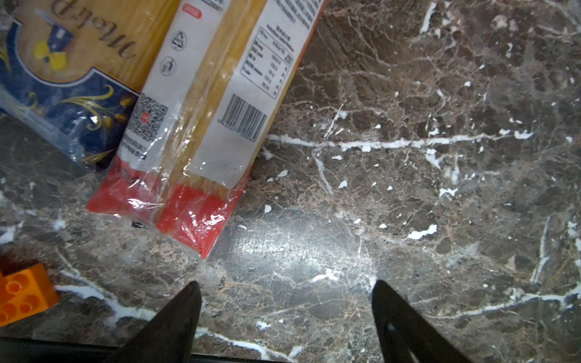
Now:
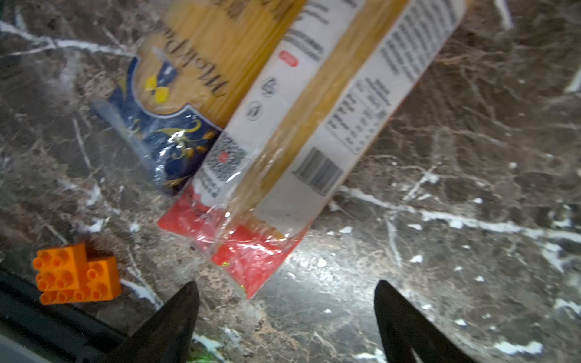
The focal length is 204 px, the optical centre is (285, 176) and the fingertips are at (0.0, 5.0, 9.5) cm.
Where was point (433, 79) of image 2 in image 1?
[329, 30]
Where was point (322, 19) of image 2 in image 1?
out of view
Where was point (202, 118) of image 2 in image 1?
[114, 82]
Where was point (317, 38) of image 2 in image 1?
out of view
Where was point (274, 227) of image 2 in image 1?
[214, 181]
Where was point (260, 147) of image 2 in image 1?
[181, 100]
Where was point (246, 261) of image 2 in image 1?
[193, 220]
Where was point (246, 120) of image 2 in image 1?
[162, 76]
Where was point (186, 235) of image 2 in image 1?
[123, 208]
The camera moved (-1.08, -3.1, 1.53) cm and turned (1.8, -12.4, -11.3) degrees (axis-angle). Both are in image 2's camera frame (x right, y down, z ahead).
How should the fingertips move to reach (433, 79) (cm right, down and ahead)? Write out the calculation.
Same point in image 1: (329, 30)
Lens distortion: small, but non-square pixels can throw off triangulation
Depth by eye: about 14.0 cm
Right of the camera: about 10.2 cm
Down from the camera: about -6.2 cm
Offset = (right, down, depth) - fingertips = (10.2, -6.2, 14.0) - (0.0, 5.0, 9.5) = (10.2, -11.2, 4.5) cm
Between the fingers? no
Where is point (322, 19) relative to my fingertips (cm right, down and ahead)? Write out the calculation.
Same point in image 1: out of view, so can't triangulate
Depth by eye: about 10.1 cm
Right of the camera: about 1.9 cm
Down from the camera: about -7.3 cm
Offset = (right, down, depth) - fingertips = (1.9, -7.3, 10.1) - (0.0, 5.0, 9.5) = (1.9, -12.3, 0.6) cm
Between the fingers? no
